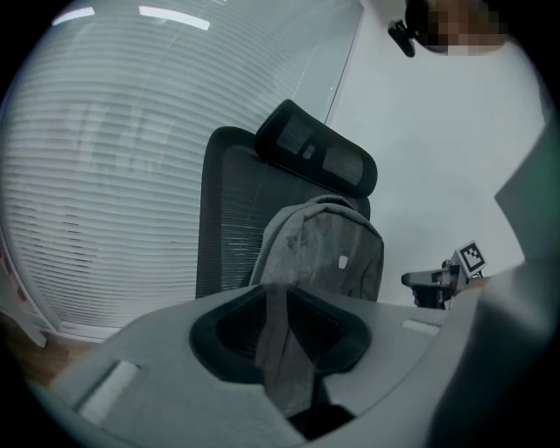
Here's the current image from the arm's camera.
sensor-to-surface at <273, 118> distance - 23 cm
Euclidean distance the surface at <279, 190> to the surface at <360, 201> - 30 cm
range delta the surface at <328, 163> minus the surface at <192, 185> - 5 cm
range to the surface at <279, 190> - 29 cm
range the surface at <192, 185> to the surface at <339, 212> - 33 cm
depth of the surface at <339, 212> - 22 cm
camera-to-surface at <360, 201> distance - 41 cm
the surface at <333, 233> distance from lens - 21 cm
